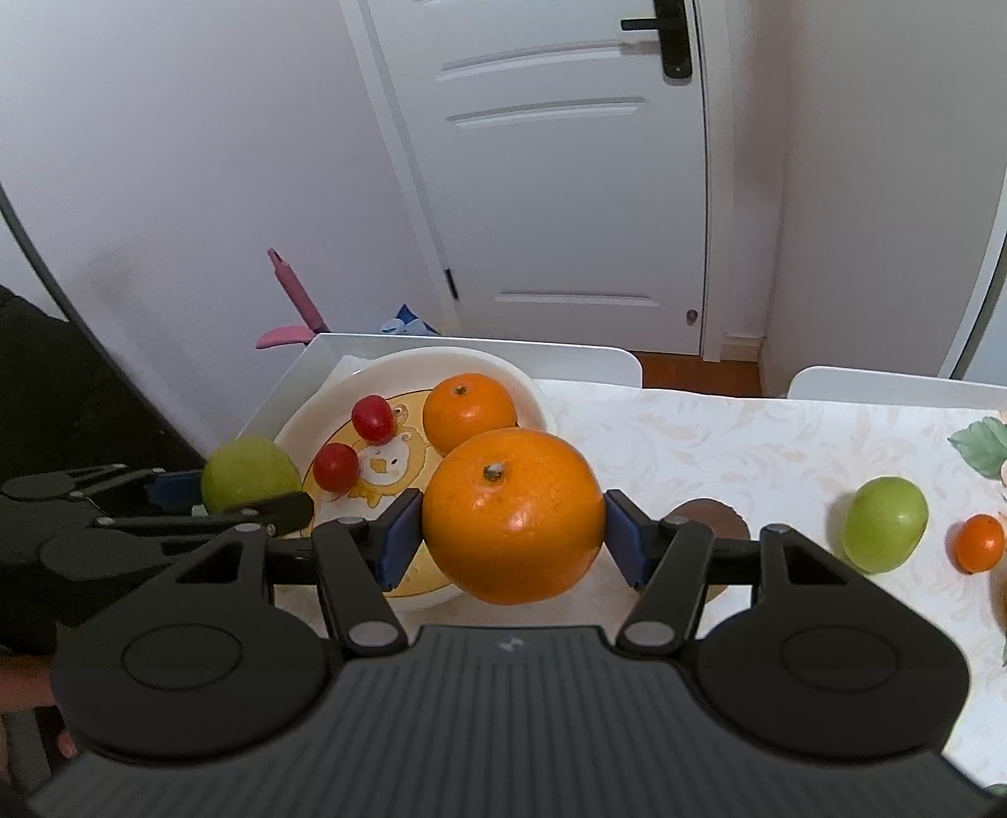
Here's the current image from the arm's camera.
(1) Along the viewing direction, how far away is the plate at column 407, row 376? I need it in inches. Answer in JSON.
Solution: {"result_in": 13.7}
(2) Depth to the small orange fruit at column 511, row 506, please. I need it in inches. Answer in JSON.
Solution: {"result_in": 4.6}
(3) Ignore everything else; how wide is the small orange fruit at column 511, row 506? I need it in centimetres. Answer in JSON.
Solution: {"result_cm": 5.0}
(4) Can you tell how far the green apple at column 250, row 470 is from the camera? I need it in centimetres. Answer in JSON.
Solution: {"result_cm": 19.6}
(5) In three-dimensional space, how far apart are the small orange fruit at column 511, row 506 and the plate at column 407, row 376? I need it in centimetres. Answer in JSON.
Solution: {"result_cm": 24.8}
